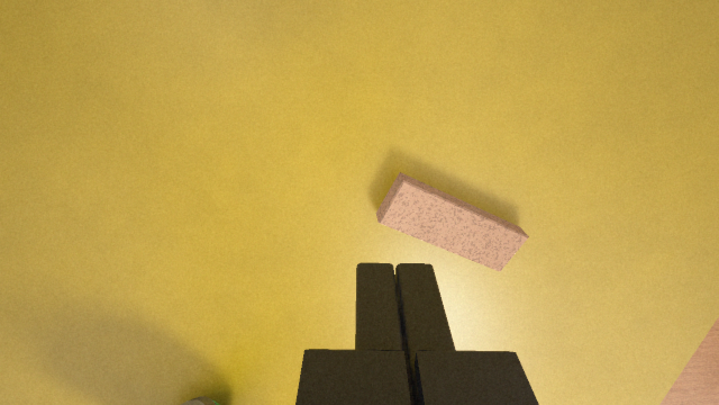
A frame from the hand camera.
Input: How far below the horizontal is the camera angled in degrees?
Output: 63°
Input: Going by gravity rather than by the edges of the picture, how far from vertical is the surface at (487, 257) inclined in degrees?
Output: 90°
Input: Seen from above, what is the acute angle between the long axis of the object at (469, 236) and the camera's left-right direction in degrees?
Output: 26°
